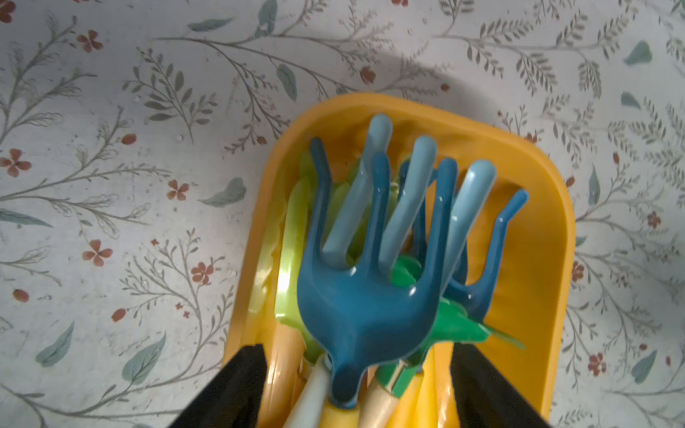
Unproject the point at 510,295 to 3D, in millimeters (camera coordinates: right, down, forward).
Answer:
(104, 46, 174)

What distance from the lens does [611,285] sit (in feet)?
0.752

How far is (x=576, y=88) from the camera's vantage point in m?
0.215

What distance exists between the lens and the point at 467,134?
0.142m

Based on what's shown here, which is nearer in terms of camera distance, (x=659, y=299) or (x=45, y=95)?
(x=45, y=95)

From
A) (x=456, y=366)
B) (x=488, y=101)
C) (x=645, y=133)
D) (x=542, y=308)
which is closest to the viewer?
(x=456, y=366)

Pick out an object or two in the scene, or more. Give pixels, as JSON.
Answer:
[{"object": "dark blue hand rake", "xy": [362, 304]}]

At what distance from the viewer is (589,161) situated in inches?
8.66

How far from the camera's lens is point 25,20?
0.517ft

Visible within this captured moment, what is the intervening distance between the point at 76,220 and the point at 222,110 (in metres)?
0.099

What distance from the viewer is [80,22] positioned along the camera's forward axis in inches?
6.37

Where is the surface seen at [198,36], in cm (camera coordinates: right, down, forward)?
(-8.8, -10.2, 17.2)

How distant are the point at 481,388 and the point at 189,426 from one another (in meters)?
0.070

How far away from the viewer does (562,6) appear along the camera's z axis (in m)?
0.210

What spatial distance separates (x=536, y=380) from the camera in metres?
0.150

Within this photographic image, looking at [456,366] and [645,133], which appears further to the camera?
[645,133]

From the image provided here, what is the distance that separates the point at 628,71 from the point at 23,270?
1.449ft

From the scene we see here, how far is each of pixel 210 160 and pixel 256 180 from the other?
0.029m
